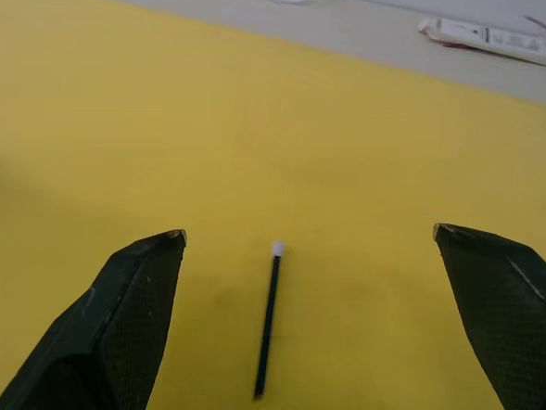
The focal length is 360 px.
(1) Depth of the match located at x=268, y=317 from the viewer in centimetres?
Solution: 13 cm
(2) Depth comparison between point x=507, y=295 and point x=298, y=327: which is farther?
Solution: point x=298, y=327
(3) How far away from the viewer does point x=244, y=279 sit in centimetres?
Solution: 14 cm
(4) What's the z-distance of point x=467, y=311 from the camera in centimetres?
Solution: 9 cm
(5) In this photo, does point x=311, y=339 lie less than 22 cm from the point the shot was taken from?
Solution: yes
(6) 40 cm: is point x=254, y=248 farther than that from the camera?
Solution: no
(7) depth from camera for point x=238, y=303
I need it in centimetres.
Solution: 13 cm
(8) Estimate the true distance between point x=507, y=295 and the match located at x=268, y=317. I need it in centimetres.
Solution: 8 cm
